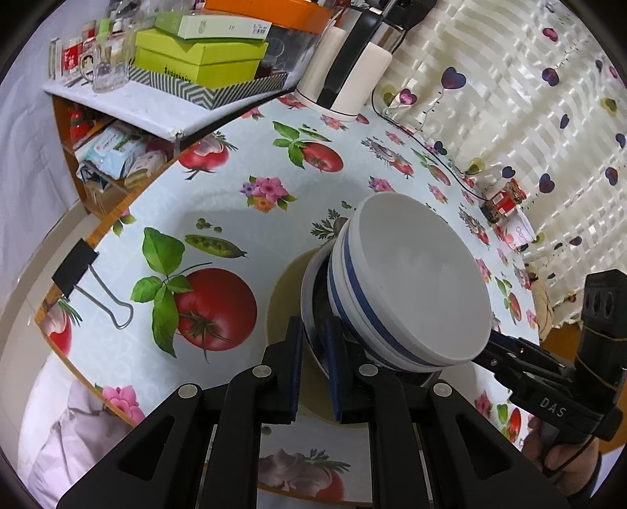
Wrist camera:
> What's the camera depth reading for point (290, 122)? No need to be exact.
approx. 339 mm
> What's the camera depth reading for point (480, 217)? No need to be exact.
approx. 492 mm
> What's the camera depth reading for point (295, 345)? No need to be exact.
approx. 94 mm
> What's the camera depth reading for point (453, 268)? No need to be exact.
approx. 132 mm
